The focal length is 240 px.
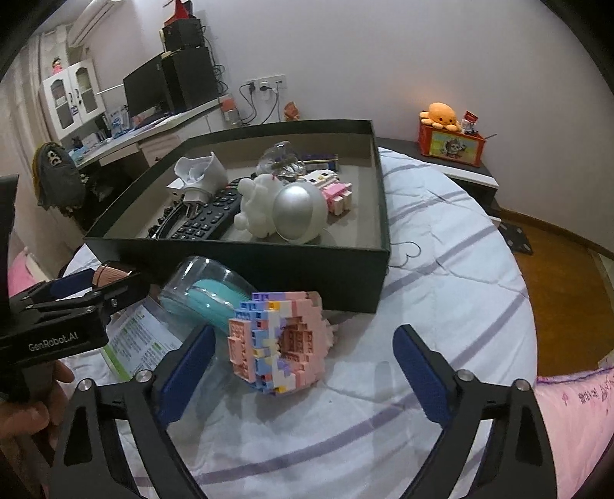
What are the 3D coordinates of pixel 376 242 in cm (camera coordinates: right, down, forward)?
(5.8, -1.6, 18.1)

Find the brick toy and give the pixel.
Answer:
[278,341]

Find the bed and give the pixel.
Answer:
(441, 276)

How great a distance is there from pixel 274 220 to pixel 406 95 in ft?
4.149

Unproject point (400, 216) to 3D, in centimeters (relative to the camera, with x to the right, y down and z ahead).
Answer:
(8.9, -4.3, 20.1)

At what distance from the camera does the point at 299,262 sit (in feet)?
0.392

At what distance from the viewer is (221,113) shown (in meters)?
1.125

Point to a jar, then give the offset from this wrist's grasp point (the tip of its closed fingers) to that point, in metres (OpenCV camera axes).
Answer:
[207,296], offset (-0.051, -0.019, -0.013)

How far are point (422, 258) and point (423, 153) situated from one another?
1.088m

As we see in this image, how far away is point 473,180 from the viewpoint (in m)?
0.808

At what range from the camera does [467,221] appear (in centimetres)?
18.7

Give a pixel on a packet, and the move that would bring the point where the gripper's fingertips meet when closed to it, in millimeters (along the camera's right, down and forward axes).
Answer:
(140, 341), offset (-99, 11, -16)

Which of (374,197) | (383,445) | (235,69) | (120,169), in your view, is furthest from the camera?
(120,169)

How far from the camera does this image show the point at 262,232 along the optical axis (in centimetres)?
18.8

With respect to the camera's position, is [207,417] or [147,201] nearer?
[207,417]

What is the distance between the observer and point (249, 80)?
41.72 inches

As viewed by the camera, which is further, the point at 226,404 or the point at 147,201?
the point at 147,201

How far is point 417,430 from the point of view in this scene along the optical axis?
3.55 inches

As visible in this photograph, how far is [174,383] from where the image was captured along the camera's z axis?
66 mm

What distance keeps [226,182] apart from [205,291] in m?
0.179

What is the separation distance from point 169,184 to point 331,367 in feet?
1.040
